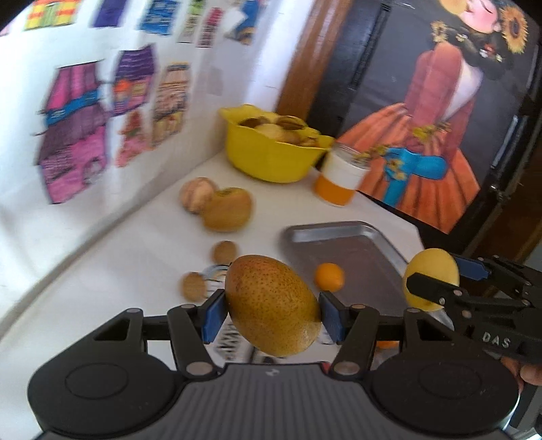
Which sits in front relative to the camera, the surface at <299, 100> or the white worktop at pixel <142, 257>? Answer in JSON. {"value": "white worktop at pixel <142, 257>"}
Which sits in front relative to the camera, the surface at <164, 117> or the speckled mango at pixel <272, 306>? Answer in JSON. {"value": "speckled mango at pixel <272, 306>"}
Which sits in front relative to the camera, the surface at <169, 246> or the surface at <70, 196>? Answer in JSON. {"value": "surface at <70, 196>"}
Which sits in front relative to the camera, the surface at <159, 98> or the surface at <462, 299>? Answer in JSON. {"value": "surface at <462, 299>"}
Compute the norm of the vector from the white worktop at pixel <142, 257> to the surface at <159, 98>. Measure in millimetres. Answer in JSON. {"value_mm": 168}
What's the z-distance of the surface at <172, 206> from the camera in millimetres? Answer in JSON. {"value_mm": 307}
